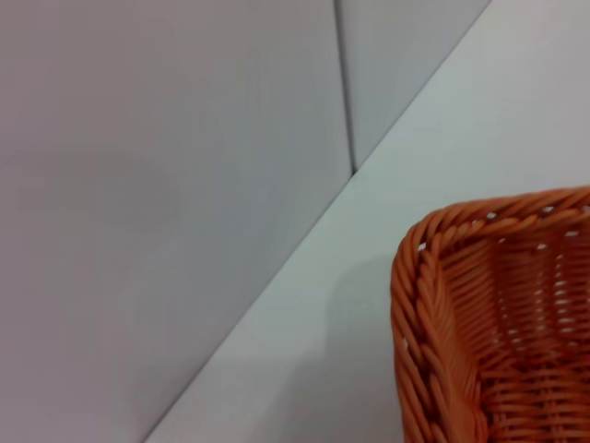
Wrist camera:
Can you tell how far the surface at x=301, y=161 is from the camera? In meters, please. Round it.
0.31 meters

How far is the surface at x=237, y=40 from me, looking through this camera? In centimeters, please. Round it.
22 centimeters

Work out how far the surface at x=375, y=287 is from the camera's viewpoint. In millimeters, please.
346 millimeters

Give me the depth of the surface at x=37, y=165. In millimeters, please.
168 millimeters

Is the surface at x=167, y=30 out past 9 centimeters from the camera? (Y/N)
Y

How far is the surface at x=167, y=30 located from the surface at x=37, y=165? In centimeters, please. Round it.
6 centimeters

